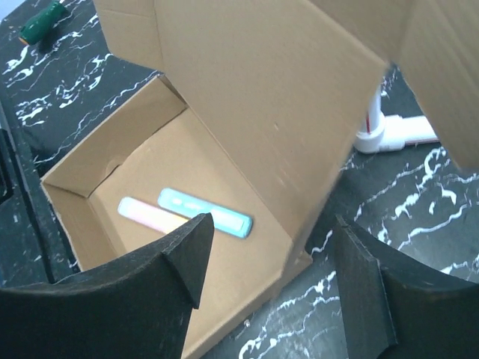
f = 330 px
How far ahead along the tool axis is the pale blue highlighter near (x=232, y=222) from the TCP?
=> 104 mm.
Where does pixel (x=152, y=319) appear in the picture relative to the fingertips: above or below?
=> Below.
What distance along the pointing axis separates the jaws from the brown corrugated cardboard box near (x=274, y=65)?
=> 88 mm.
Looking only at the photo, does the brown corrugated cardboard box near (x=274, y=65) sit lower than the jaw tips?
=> No.
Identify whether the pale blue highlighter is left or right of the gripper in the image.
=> Left.
